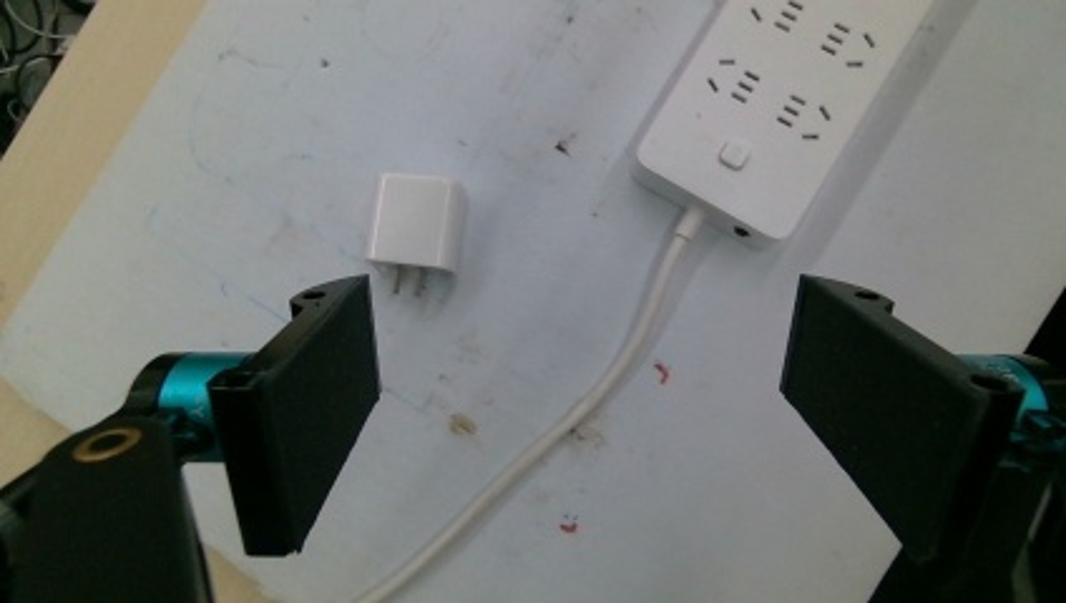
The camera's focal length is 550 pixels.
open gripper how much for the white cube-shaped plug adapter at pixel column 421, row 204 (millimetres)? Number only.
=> 46
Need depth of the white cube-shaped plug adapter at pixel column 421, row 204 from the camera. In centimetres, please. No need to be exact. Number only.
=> 29
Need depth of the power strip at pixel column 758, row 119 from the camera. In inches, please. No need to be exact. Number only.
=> 11
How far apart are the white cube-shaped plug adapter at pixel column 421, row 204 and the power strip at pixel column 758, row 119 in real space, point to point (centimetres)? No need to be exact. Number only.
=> 18
